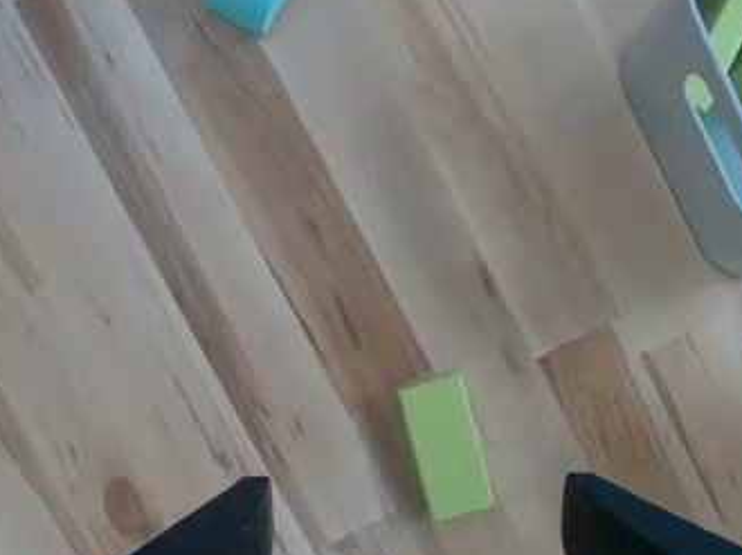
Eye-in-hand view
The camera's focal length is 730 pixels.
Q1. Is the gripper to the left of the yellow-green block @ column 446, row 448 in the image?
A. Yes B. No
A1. A

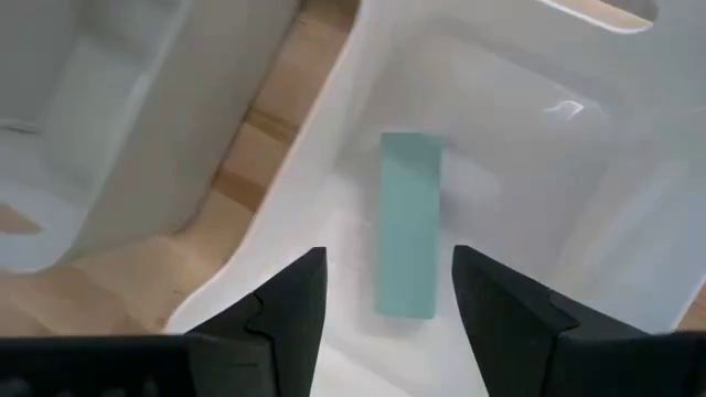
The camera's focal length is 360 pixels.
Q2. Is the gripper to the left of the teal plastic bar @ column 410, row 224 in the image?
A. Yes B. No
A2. A

